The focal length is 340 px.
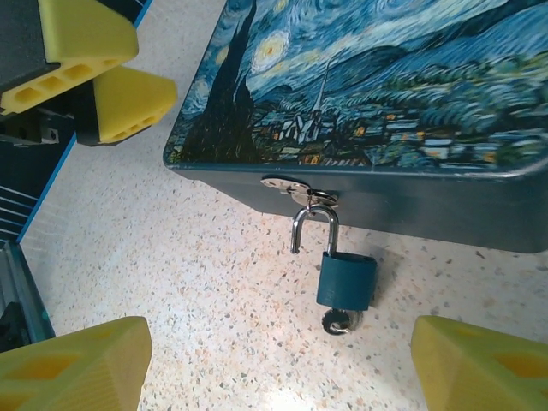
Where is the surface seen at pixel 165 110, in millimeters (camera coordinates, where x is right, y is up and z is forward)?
(-77, 70, 236)

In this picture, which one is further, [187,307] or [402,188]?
[187,307]

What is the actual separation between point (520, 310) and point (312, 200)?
8.8 cm

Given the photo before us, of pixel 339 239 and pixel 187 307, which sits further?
pixel 187 307

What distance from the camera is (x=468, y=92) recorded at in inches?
3.46

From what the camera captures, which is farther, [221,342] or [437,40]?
[221,342]

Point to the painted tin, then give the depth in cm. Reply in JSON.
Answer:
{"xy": [386, 76], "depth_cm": 10.7}

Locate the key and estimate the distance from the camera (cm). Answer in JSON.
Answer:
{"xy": [340, 322], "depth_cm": 15.7}

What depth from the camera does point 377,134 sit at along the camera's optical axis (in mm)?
101

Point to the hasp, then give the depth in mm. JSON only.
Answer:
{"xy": [286, 185], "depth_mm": 131}

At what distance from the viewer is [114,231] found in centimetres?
35.7

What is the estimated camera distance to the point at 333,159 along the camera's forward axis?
0.11m

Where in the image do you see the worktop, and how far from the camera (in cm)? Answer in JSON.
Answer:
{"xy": [197, 291], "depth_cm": 24.0}

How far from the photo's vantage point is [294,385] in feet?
0.55

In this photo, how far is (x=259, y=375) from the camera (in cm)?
18.3

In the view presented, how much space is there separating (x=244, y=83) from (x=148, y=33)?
488mm

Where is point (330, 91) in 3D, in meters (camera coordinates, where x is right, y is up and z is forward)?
(0.020, 0.042, 0.120)

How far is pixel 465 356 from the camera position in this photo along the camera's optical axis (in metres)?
0.07

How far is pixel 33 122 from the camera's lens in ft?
0.63

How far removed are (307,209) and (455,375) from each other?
0.08m

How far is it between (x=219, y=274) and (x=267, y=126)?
12.9cm
